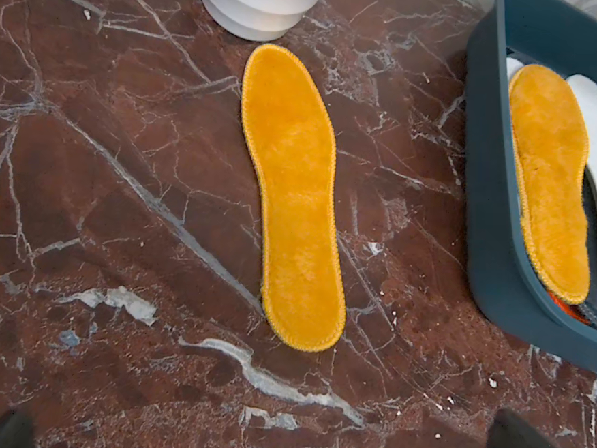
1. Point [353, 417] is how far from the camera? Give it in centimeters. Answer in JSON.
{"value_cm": 30.5}
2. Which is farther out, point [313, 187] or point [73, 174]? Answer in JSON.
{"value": "point [313, 187]"}
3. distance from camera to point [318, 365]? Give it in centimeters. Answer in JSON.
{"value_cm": 30.7}
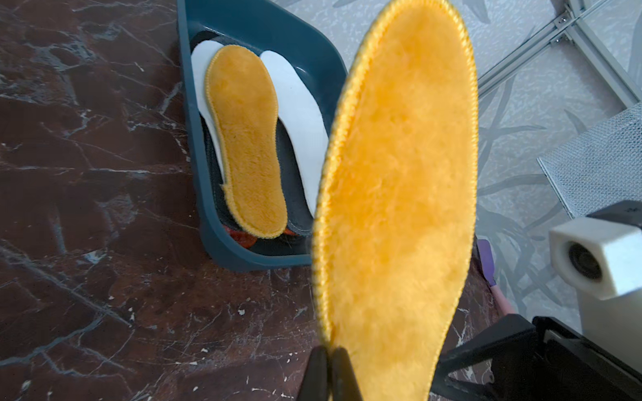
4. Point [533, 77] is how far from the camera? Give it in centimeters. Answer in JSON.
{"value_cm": 65.8}
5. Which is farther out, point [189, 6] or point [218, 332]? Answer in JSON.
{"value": "point [189, 6]"}
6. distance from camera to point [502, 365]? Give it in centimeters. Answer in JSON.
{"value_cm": 17.3}
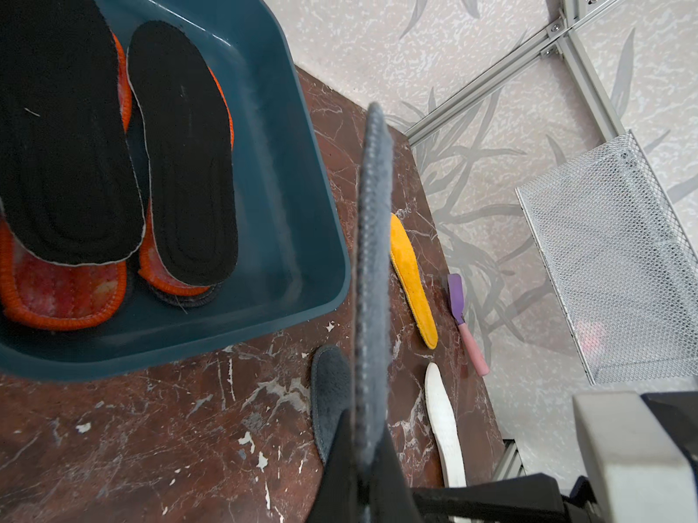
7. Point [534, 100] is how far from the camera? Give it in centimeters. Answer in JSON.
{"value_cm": 60.1}
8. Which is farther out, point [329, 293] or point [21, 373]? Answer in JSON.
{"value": "point [329, 293]"}
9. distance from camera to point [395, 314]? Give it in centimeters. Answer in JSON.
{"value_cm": 46.2}
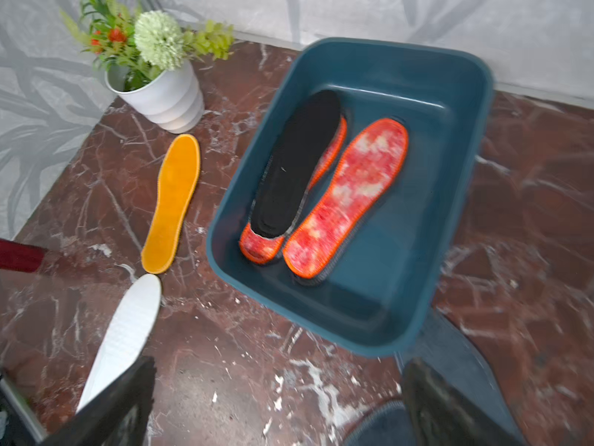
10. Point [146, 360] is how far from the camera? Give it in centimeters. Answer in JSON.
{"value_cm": 8.6}
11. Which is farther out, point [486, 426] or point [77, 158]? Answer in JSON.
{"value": "point [77, 158]"}
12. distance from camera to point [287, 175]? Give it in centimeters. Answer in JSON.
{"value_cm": 35.8}
